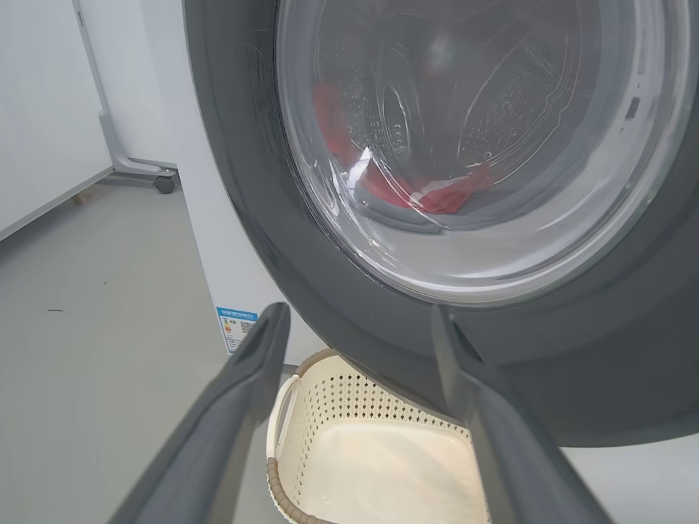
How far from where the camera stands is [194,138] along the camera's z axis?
1.247 ft

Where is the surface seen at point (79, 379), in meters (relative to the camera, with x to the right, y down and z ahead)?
(-0.377, 0.164, 0.497)

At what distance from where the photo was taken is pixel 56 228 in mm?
823

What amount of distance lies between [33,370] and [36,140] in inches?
23.98

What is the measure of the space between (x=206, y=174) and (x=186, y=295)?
319mm

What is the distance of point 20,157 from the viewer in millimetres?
799

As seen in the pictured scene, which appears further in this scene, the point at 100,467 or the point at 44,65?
the point at 44,65

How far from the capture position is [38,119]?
0.827 m

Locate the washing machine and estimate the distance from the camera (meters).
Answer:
(215, 255), 0.486 meters

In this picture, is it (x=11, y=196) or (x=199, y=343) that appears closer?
(x=199, y=343)

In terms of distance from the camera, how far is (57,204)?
0.852 m

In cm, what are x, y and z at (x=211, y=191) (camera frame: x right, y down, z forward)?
(-15.8, -8.1, 42.3)

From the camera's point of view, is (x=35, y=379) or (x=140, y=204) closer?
(x=35, y=379)

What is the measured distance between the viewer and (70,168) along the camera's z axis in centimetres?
93.0

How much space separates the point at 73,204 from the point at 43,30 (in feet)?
1.317

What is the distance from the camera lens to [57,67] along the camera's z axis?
2.755 ft

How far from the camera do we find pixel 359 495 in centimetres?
40.2

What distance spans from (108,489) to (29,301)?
0.371 m
